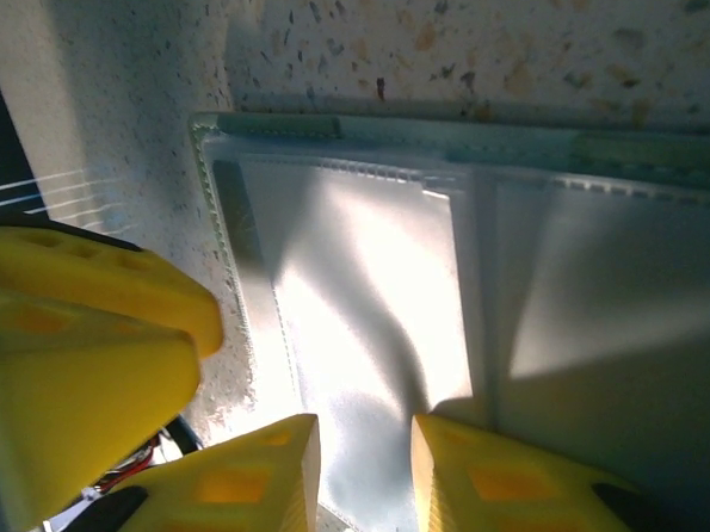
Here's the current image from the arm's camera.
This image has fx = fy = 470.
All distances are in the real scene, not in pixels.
How long would a straight line from point 154,122 to point 560,138 be?
Around 15.0 cm
Can you measure point 216,167 to point 24,402?
Around 6.2 cm
Quick one: depth of point 154,122?
Around 16.6 cm
Estimate how far point 350,294 lies from point 321,261 in the physical scene.
Around 0.9 cm
For my depth test, please say which of point 560,138 and point 350,294 is the farther object.
Point 350,294
How far away from the viewer does point 4,251 sit?
Around 11.4 cm
Looking at this photo, is point 216,167 or point 24,402 farther from where the picture was taken?
Point 216,167
